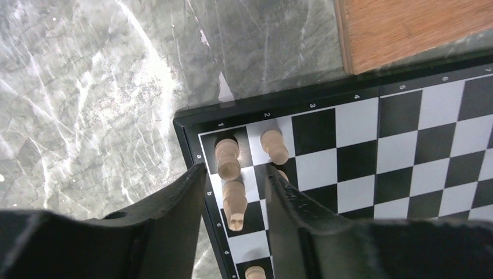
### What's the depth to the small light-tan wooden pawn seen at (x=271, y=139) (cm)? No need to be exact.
17 cm

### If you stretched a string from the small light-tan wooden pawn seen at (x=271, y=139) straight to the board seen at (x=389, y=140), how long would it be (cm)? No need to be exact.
9 cm

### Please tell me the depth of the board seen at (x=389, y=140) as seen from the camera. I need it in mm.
189 mm

